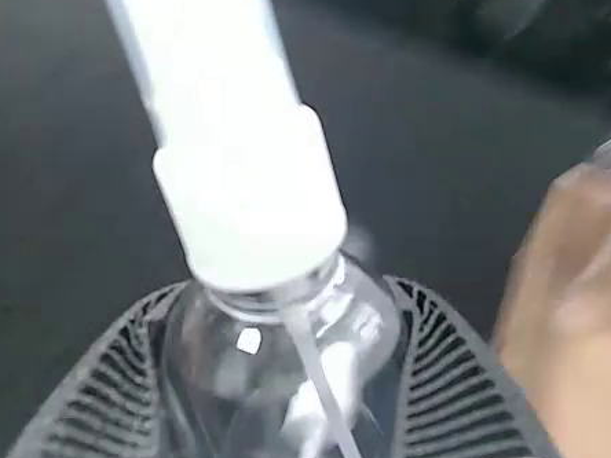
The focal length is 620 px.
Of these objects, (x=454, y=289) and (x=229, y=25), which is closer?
(x=229, y=25)

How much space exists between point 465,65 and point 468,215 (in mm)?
162

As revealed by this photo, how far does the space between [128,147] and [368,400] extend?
263mm

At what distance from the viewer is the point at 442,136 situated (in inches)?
14.85

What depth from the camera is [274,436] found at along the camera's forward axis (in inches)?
4.26

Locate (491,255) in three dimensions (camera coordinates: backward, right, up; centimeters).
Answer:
(-30.8, 9.2, -1.3)

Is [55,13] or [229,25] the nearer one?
[229,25]

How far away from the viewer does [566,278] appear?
28.5 cm

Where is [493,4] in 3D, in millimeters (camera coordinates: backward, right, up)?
(-1010, 308, 368)

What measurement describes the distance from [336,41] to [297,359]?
0.378 metres

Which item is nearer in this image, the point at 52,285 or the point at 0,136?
the point at 52,285

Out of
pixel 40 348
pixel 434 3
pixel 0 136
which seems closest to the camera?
pixel 40 348

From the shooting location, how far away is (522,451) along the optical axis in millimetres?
86

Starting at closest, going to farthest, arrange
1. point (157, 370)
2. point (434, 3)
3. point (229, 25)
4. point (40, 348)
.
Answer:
1. point (229, 25)
2. point (157, 370)
3. point (40, 348)
4. point (434, 3)

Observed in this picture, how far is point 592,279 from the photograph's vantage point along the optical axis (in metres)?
0.282

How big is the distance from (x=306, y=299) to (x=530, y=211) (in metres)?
0.264

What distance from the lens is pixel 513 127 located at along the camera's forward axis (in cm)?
39.3

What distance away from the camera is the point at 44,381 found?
236 millimetres

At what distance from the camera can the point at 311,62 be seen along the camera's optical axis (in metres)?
0.422

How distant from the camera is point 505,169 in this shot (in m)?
0.360

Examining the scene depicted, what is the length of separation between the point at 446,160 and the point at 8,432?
256mm

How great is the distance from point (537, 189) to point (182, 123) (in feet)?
1.004

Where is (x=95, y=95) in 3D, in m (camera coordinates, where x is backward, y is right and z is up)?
(-0.368, -0.123, 0.078)
